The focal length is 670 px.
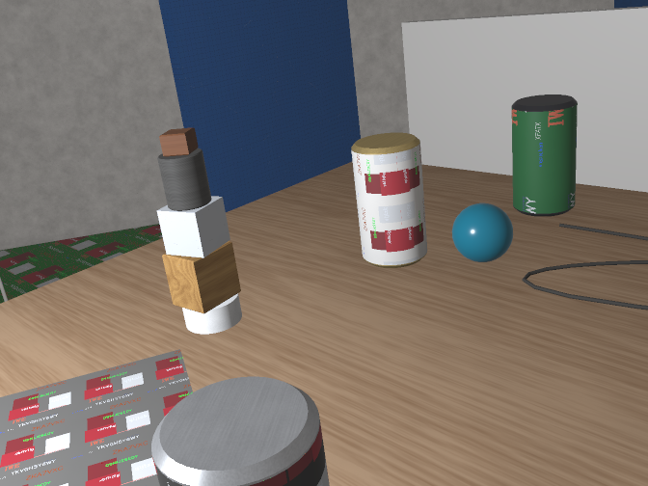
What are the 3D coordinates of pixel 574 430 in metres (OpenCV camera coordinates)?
(0.153, 0.115, 0.412)

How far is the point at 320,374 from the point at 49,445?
0.19 metres

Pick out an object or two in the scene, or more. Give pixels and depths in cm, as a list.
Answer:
- cube (195,229): 54.2 cm
- can (390,199): 62.9 cm
- block (202,279): 55.7 cm

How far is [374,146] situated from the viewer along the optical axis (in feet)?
2.05

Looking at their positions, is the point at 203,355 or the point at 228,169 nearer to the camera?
the point at 203,355

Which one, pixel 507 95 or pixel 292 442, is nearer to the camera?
pixel 292 442

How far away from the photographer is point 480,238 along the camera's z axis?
61.7cm

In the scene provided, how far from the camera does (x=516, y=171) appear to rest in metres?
0.74

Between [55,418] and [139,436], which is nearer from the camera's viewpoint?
[139,436]

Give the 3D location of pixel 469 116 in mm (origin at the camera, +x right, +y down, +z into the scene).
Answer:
(229, -200, 1059)

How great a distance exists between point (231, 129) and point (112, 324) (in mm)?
1054

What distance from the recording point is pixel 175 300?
58.2 cm

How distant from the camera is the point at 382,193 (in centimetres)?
62.8

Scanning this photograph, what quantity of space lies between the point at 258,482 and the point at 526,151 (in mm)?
571

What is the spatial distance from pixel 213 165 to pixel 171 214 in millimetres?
1066

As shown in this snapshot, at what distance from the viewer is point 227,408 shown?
265 millimetres

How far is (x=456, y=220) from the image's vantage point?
0.64m

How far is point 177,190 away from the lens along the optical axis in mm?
536
